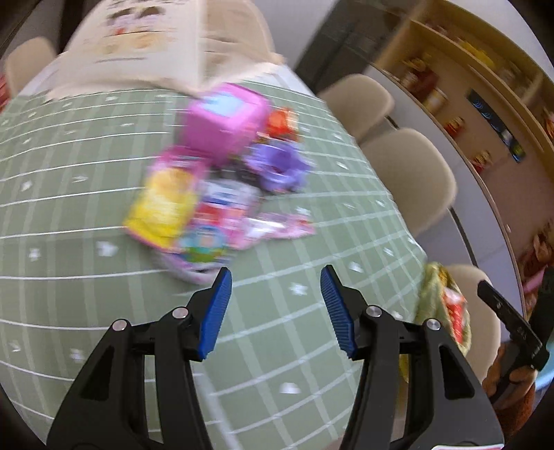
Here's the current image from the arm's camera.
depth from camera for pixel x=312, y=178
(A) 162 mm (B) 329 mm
B
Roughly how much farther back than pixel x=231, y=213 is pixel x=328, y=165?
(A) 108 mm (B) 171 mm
B
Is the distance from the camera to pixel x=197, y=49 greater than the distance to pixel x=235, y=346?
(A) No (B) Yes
B
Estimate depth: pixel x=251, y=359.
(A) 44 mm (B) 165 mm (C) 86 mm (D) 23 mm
B
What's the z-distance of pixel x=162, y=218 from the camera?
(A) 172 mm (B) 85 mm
A
